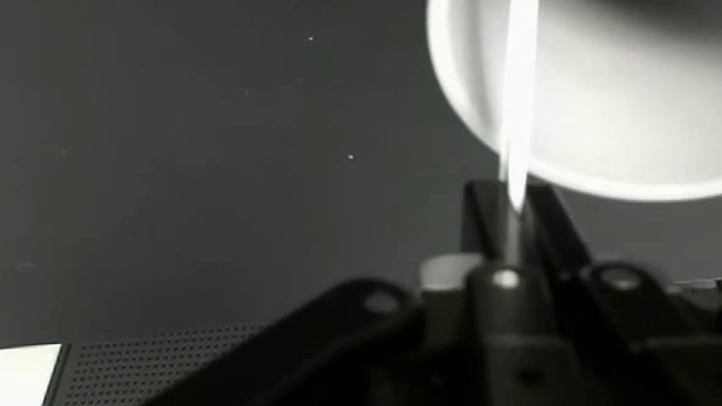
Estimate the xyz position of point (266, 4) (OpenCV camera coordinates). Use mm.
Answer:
(-35, -75, 329)

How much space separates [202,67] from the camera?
1.174 feet

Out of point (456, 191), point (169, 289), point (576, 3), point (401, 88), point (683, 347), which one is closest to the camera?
point (683, 347)

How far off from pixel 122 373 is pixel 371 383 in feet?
3.162

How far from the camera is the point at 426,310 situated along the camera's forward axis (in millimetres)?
129

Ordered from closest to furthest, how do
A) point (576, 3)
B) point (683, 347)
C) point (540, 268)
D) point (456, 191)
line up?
point (683, 347) < point (540, 268) < point (576, 3) < point (456, 191)

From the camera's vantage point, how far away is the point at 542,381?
0.323ft

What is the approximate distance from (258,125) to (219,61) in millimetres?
40

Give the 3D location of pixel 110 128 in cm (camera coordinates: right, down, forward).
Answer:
(-11.0, -3.3, 39.0)

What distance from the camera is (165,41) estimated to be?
347 millimetres

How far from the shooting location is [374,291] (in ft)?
0.402

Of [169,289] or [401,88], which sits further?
[169,289]

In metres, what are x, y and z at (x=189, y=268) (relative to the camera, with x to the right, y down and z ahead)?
(-0.091, 0.034, 0.475)

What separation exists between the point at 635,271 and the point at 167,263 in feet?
1.214

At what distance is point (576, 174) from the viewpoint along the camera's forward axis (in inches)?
7.92

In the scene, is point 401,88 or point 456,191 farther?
point 456,191

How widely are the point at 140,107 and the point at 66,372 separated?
0.739m

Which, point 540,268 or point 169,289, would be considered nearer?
point 540,268

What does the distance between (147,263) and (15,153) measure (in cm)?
9.6

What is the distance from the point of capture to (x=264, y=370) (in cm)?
10.7

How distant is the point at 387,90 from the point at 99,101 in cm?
12.4

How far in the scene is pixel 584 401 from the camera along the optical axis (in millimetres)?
95

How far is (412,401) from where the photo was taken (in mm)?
125
